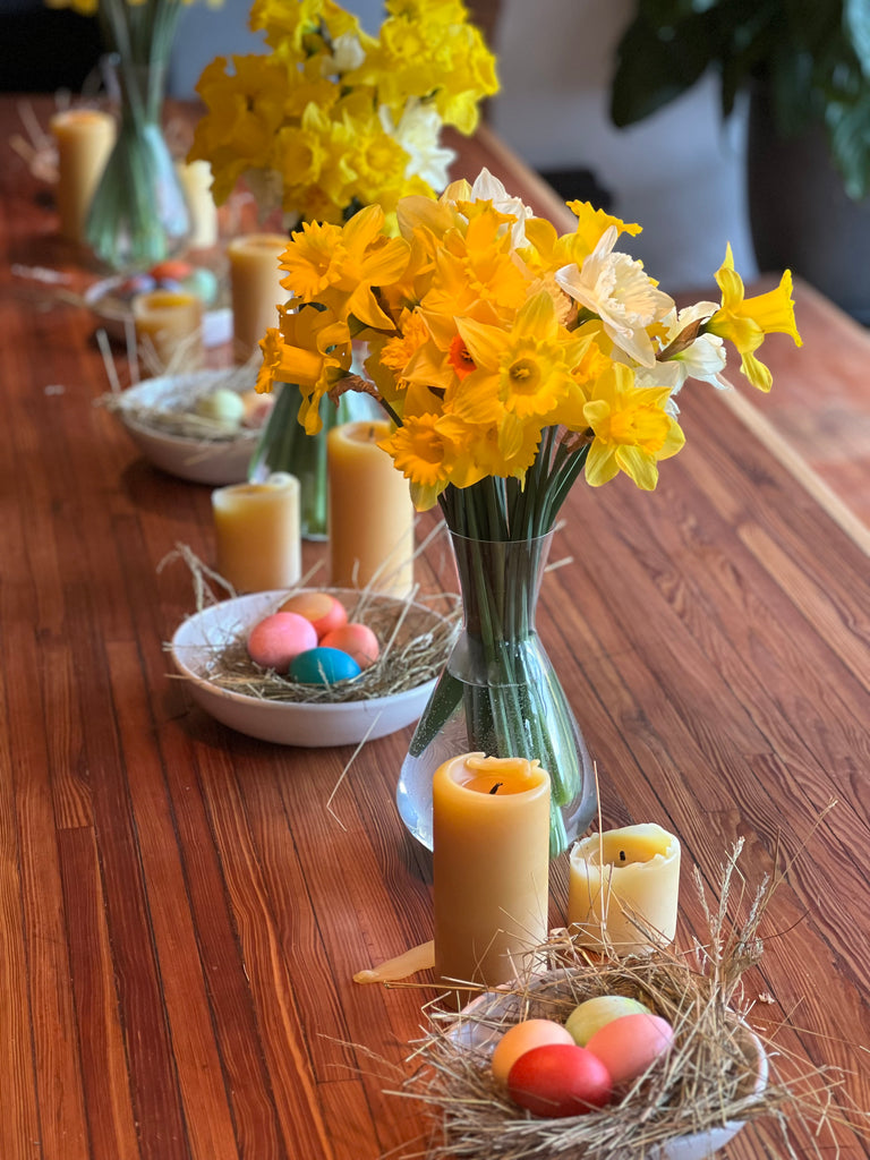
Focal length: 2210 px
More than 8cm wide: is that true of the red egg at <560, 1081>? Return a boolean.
false
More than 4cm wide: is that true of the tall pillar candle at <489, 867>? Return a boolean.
true
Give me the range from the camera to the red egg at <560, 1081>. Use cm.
114.3cm
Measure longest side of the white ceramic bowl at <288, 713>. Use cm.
18.0cm
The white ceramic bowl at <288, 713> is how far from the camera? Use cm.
152.9cm
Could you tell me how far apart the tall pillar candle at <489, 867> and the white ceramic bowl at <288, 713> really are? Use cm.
29.4cm
